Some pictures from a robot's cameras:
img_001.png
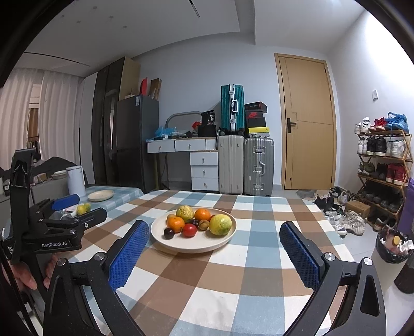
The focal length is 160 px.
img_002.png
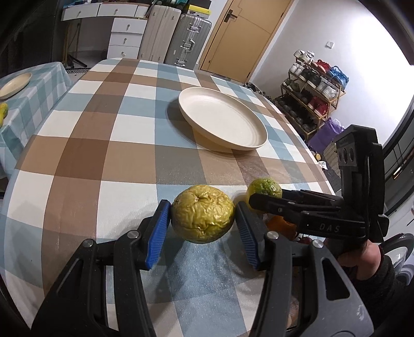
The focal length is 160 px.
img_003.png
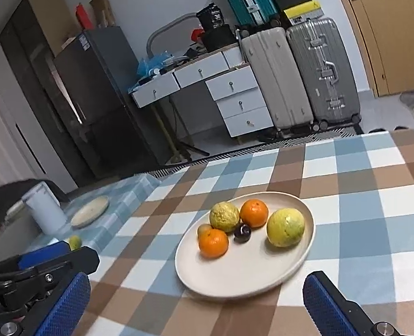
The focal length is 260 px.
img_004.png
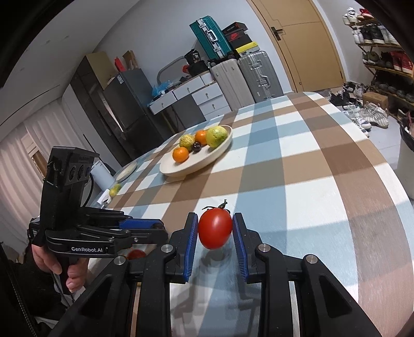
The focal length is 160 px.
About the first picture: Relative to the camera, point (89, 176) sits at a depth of 246 cm.
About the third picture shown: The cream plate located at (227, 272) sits 32 cm from the camera.
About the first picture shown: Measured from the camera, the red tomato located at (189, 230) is 33 cm away.
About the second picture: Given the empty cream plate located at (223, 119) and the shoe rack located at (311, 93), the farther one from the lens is the shoe rack.
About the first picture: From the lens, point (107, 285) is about 5 cm away.
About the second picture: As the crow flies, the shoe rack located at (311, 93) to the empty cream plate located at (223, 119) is 170 cm.
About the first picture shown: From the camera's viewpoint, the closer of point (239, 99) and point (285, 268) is point (285, 268).
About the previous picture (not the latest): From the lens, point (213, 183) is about 58 cm away.
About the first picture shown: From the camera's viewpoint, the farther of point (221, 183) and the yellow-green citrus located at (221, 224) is point (221, 183).
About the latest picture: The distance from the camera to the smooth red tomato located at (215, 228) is 11 cm.
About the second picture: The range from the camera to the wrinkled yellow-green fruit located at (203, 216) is 10 cm.
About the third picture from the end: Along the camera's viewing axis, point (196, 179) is 21 cm out.
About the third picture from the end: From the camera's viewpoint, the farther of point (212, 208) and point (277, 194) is point (277, 194).
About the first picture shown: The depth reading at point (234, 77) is 207 cm.
